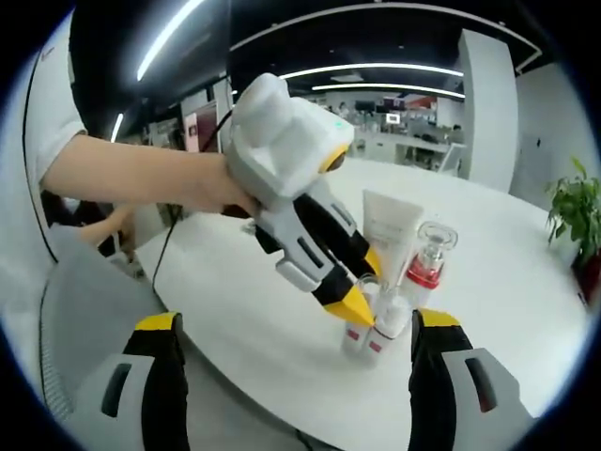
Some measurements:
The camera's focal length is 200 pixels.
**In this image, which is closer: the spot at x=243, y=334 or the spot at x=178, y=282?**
The spot at x=243, y=334

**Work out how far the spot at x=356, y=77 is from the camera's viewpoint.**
367.2 cm

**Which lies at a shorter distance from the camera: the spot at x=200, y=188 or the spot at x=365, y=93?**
The spot at x=200, y=188

